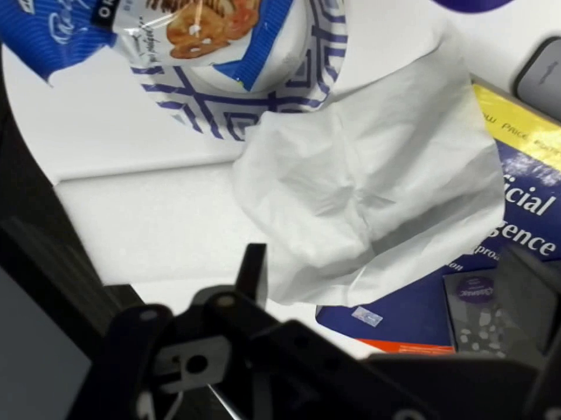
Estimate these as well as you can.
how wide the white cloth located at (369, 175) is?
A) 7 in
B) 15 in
A)
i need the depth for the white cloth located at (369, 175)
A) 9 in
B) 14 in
B)
